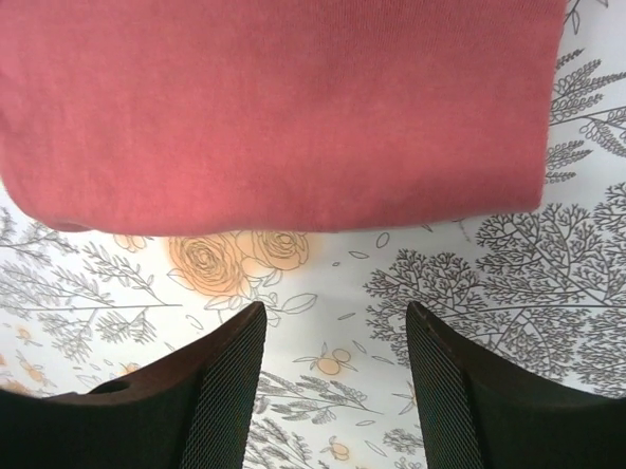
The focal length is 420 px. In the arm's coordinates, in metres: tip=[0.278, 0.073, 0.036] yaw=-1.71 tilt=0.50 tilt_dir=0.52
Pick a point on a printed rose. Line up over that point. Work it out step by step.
Printed rose: at (209, 259)
Going straight down, the gripper lands at: (355, 277)
Error right in the picture ≈ -0.070 m
Error up in the picture ≈ -0.003 m
Picture right, in the arm's axes = (cos(yaw), sin(yaw)) = (cos(-1.71), sin(-1.71)) = (-0.139, -0.990)
Picture up, in the arm's axes = (-sin(yaw), cos(yaw)) = (0.990, -0.139)
Move = error right · picture right + error up · picture up = -0.070 · (-0.139, -0.990) + (-0.003) · (0.990, -0.139) = (0.007, 0.070) m
Goal = tip + move = (0.278, 0.073) + (0.007, 0.070) = (0.285, 0.143) m
Distance to move = √(0.007² + 0.070²) = 0.070 m
Already lined up (within 0.02 m)? 0.070 ≥ 0.02, so no
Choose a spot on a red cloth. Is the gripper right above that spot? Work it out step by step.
Red cloth: at (159, 116)
Going straight down, the gripper lands at: (355, 277)
Error right in the picture ≈ -0.067 m
Error up in the picture ≈ 0.063 m
Picture right, in the arm's axes = (cos(yaw), sin(yaw)) = (cos(-1.71), sin(-1.71)) = (-0.139, -0.990)
Picture up, in the arm's axes = (-sin(yaw), cos(yaw)) = (0.990, -0.139)
Move = error right · picture right + error up · picture up = -0.067 · (-0.139, -0.990) + 0.063 · (0.990, -0.139) = (0.072, 0.058) m
Goal = tip + move = (0.278, 0.073) + (0.072, 0.058) = (0.350, 0.131) m
Distance to move = √(0.072² + 0.058²) = 0.092 m
Lined up (within 0.02 m)? 0.092 ≥ 0.02, so no
